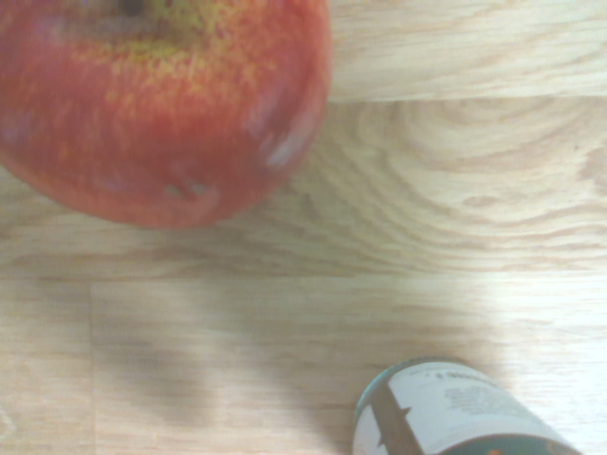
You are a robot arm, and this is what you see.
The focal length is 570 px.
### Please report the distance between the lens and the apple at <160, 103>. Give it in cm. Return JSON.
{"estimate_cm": 10.0}

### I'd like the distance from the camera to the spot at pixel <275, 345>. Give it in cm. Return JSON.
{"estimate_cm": 16.2}

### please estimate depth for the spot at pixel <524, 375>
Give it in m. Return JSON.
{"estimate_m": 0.164}

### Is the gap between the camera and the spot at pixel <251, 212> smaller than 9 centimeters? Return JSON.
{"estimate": false}

